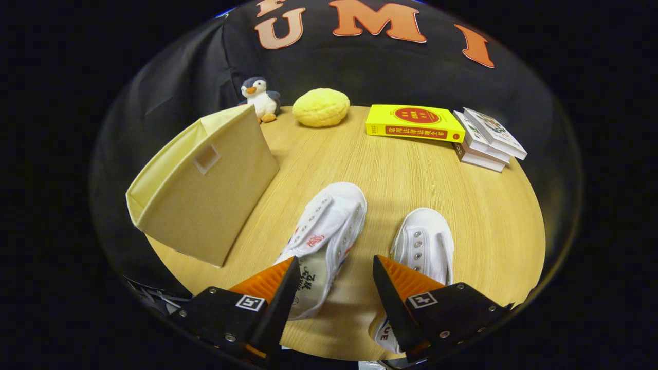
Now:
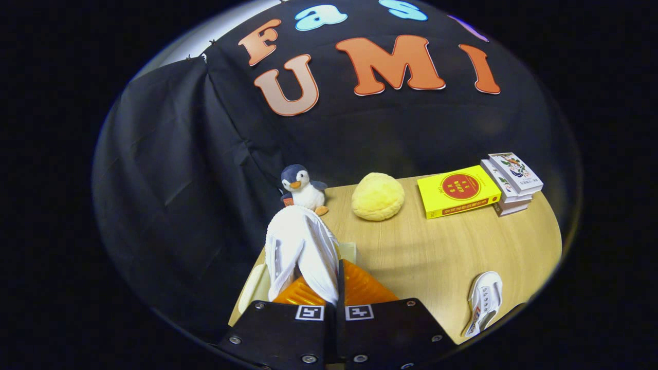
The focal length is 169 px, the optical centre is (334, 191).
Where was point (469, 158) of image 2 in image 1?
[442, 108]
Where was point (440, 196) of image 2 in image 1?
[388, 116]
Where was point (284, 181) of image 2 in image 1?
[242, 87]
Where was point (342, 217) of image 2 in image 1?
[284, 124]
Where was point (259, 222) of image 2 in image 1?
hidden
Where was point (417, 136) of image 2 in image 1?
[387, 73]
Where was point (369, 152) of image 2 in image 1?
[336, 82]
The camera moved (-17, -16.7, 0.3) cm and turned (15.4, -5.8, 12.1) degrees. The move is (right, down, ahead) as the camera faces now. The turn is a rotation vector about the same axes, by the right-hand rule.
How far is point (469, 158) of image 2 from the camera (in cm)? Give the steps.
Match in image 1: (442, 108)
Lens distortion: too large to triangulate
Depth ≈ 54.4 cm
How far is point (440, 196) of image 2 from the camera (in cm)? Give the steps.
Match in image 1: (388, 116)
Lens distortion: too large to triangulate
Depth ≈ 43.8 cm
